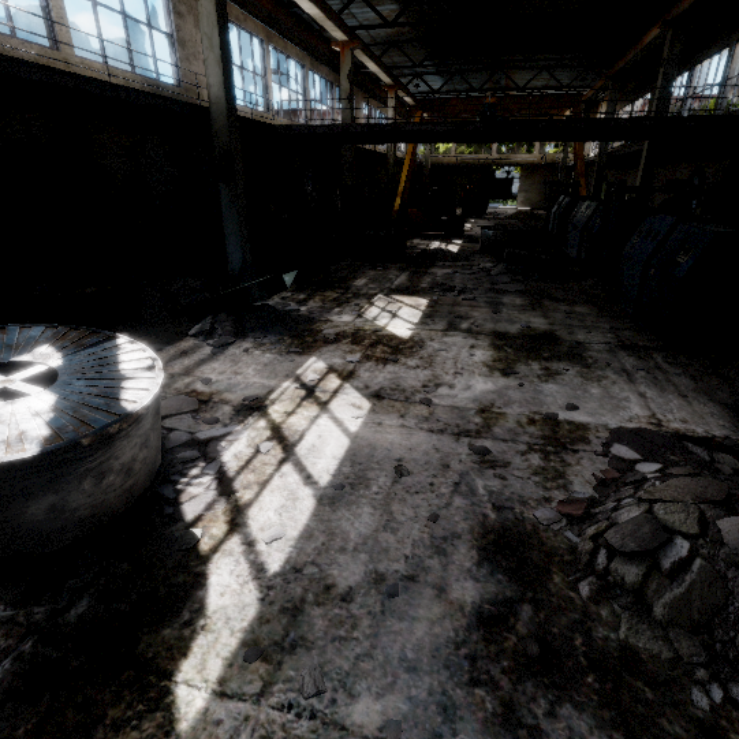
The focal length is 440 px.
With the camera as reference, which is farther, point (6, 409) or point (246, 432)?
point (246, 432)

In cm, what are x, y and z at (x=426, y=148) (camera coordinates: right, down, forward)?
(551, -2119, 4096)

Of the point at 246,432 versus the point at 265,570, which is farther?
the point at 246,432

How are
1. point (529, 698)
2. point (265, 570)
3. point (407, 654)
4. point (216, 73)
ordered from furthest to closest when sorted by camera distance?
point (216, 73), point (265, 570), point (407, 654), point (529, 698)

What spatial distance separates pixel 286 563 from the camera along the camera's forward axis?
120 inches

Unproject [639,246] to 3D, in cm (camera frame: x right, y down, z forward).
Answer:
(545, -248, 859)

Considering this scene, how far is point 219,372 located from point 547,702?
5.03 m

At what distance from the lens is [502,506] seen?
3.54 metres

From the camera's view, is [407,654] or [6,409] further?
[6,409]

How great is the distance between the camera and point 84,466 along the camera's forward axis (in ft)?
9.73

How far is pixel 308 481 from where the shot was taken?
151 inches

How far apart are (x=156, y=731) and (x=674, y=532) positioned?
10.3 feet

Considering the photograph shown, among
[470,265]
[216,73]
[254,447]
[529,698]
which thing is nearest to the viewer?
[529,698]

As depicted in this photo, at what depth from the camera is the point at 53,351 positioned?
12.4ft

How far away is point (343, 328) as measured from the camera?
25.3ft

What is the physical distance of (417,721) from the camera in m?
2.17

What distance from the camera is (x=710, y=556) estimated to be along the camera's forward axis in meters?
2.66

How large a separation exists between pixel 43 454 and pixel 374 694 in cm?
233

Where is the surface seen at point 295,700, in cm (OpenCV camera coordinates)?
(-37, 166, 226)

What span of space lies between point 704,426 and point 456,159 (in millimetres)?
43541

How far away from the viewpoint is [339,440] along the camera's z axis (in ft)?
14.5

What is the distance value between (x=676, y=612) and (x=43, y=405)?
169 inches

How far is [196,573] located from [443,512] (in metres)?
1.81
